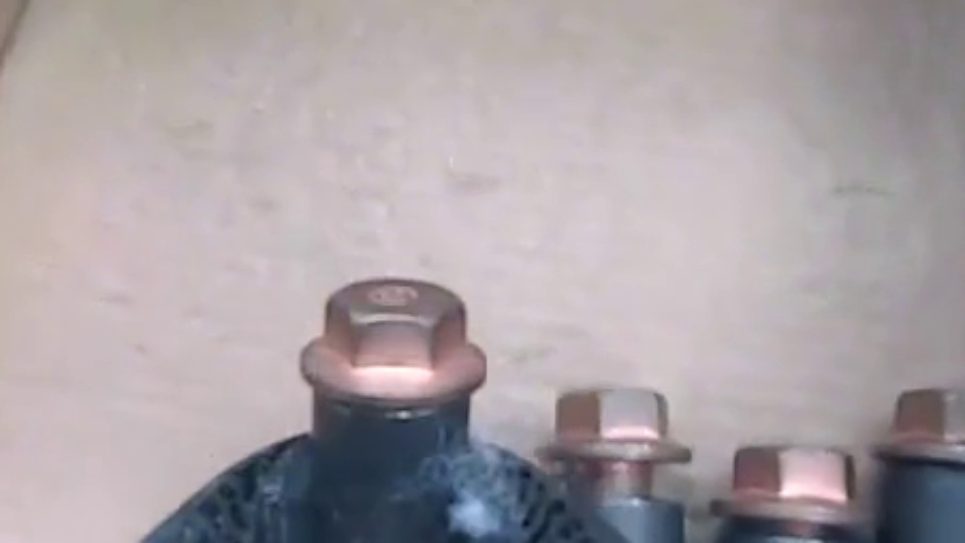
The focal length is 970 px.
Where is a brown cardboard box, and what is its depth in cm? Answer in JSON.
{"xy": [726, 78], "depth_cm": 16.6}
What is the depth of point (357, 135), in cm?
17.8
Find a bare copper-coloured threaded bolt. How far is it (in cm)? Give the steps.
Location: (611, 441)
Edges: (551, 441), (675, 441)
Span in pixels = 675 - 551 = 124 px
Actual span ~ 1.7 cm
Distance from the camera = focal length * actual span / span in pixels = 970 * 1.7 / 124 = 13.3 cm
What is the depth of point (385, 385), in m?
0.105
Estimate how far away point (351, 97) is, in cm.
18.0
